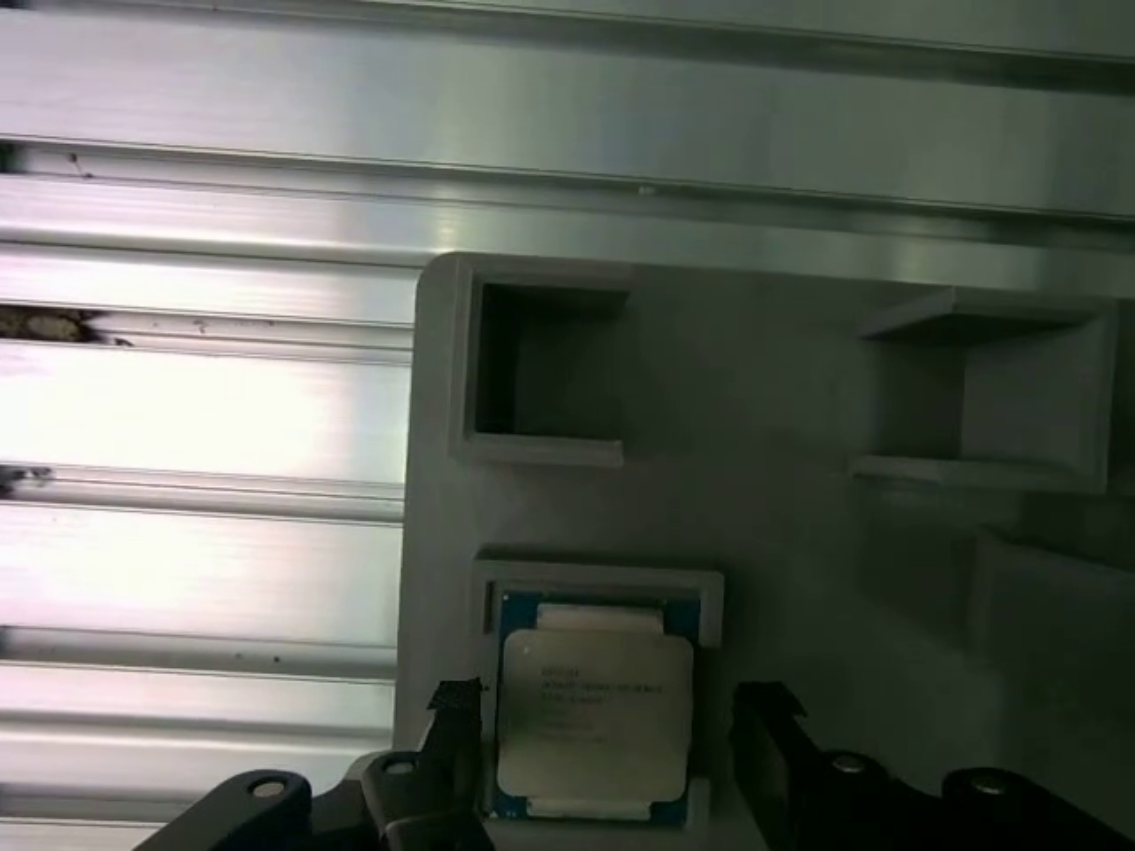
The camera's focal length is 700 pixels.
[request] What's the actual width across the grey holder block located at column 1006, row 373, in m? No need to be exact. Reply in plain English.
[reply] The estimated width of the grey holder block located at column 1006, row 373 is 0.05m.
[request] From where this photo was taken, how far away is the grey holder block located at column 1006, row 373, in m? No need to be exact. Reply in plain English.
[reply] Seen from the camera, the grey holder block located at column 1006, row 373 lies at a depth of 0.15m.
